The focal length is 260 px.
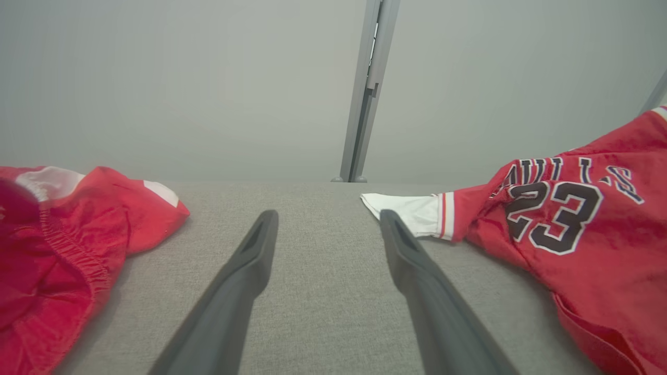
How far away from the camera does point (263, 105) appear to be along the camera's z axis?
59.9 cm

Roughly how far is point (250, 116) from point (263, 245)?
574mm

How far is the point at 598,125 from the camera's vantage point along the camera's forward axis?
2.622 feet

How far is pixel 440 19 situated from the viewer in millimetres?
575

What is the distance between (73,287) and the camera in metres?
0.173

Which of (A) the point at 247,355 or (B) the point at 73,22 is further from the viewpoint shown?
(B) the point at 73,22

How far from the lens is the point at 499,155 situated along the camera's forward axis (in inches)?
31.21

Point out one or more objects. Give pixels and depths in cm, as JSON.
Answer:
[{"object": "shorts", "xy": [58, 234], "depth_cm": 17.2}, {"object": "garment", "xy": [588, 245], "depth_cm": 22.6}]

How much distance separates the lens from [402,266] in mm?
77

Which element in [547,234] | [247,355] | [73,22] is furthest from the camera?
[73,22]

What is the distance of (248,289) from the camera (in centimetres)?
7.3

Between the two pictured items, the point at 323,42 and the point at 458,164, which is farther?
the point at 458,164

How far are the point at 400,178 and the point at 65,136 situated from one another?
0.834 meters

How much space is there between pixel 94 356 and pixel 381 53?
25.91 inches

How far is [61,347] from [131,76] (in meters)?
0.553

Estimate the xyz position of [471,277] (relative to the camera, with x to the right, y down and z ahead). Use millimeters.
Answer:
(137, 95, 249)

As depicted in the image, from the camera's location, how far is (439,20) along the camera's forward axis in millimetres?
578

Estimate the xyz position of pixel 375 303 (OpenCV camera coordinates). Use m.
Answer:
(0.036, 0.100, 0.210)
